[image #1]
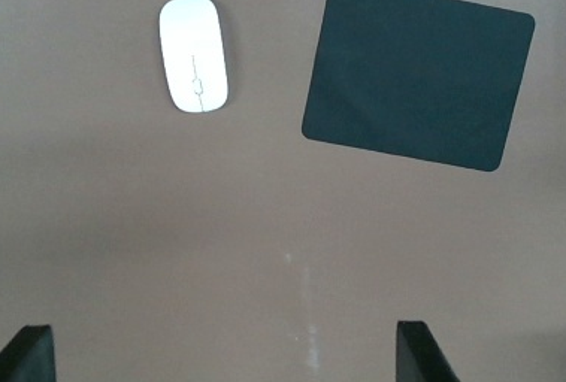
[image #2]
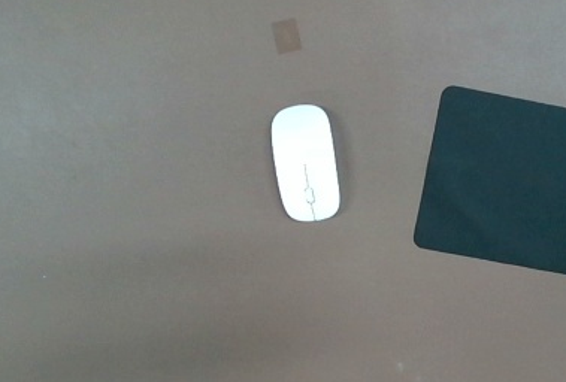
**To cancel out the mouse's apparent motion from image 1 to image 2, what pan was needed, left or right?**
right

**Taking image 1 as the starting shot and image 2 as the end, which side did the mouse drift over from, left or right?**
left

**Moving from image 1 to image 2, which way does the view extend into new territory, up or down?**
up

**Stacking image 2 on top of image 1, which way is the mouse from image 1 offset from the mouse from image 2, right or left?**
left

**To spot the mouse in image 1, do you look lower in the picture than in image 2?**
no

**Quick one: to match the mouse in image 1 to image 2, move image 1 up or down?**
down

